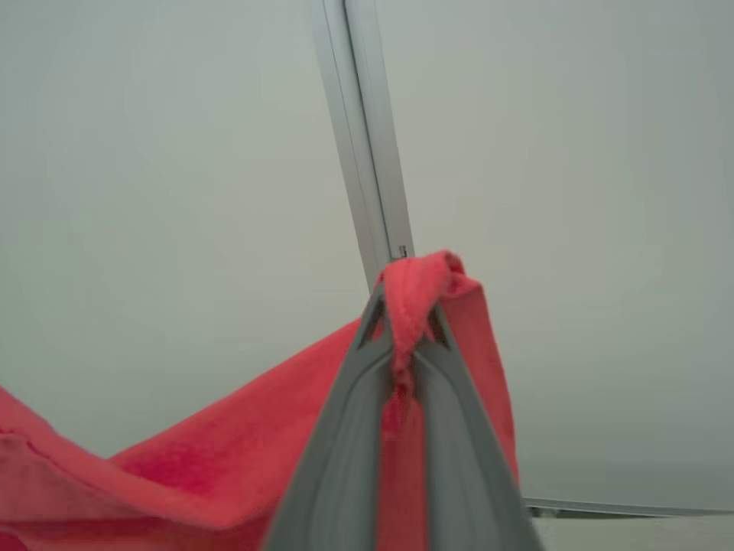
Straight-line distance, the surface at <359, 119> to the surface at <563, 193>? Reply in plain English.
I'd say 24 cm.
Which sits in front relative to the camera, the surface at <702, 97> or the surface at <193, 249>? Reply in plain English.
The surface at <702, 97>.
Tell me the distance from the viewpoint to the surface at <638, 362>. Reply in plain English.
Close to 43 cm.
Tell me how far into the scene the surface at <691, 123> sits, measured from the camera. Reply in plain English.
About 33 cm from the camera.
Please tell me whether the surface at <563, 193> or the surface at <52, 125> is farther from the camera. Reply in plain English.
The surface at <52, 125>, by depth.
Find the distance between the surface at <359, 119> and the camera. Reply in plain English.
The camera is 42 cm from the surface at <359, 119>.
